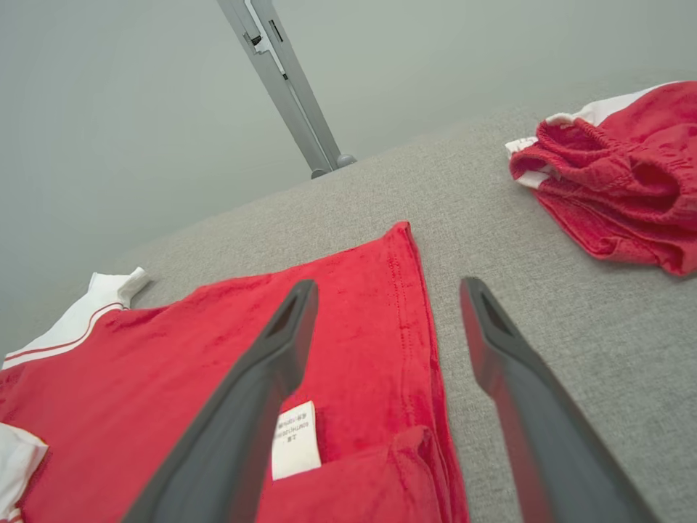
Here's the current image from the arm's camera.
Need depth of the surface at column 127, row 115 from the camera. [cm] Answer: 60.5 centimetres
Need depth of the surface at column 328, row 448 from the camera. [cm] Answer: 18.0 centimetres
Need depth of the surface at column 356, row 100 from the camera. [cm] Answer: 58.6 centimetres
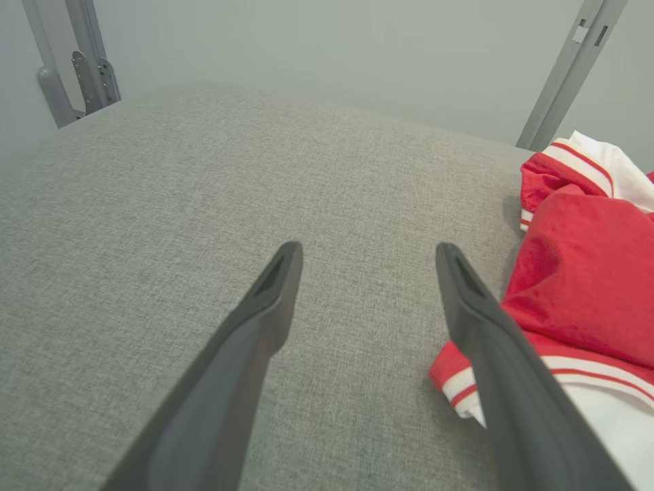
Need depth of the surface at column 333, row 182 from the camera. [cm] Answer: 26.3 centimetres
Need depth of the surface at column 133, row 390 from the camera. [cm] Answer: 15.0 centimetres
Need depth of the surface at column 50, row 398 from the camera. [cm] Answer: 14.6 centimetres
